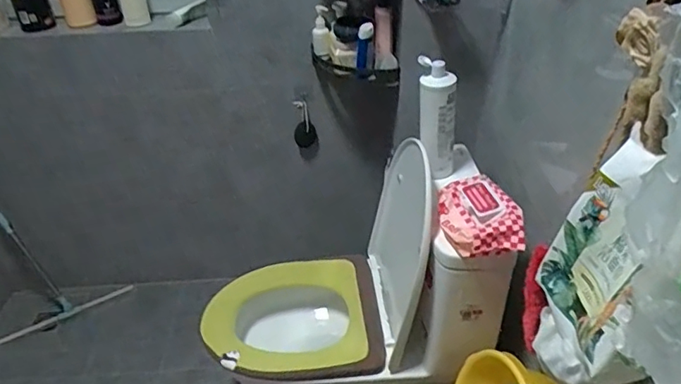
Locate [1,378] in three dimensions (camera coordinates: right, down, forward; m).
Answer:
(-1.015, 0.559, 1.575)

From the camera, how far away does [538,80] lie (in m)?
1.109

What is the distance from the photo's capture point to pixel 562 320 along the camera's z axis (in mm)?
773

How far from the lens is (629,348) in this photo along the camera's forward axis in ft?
1.398

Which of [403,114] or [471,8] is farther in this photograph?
[403,114]

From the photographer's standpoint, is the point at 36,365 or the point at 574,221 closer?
the point at 574,221

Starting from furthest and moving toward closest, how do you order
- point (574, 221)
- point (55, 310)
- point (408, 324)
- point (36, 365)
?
point (55, 310)
point (36, 365)
point (408, 324)
point (574, 221)

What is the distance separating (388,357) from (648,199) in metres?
0.854

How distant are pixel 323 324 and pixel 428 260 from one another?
536mm

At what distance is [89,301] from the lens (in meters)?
1.866

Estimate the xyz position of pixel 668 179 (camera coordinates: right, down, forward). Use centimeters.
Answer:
(23.2, -0.9, 37.1)

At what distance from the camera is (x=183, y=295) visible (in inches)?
75.01

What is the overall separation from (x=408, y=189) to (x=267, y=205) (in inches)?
26.18

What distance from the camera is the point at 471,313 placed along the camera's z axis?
1.058 meters

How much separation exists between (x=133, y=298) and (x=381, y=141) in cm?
104.9

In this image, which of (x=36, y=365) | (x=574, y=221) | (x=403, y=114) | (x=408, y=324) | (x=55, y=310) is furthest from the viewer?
(x=55, y=310)

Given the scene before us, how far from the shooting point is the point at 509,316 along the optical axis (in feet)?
3.446

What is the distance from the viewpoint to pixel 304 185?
170.6cm

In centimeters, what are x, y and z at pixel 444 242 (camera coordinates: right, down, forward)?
(20.2, 9.8, 102.0)

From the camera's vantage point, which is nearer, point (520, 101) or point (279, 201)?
point (520, 101)

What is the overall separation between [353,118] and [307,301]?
53.5 cm

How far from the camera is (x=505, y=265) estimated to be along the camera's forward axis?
990mm

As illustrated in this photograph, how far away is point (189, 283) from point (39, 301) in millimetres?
500
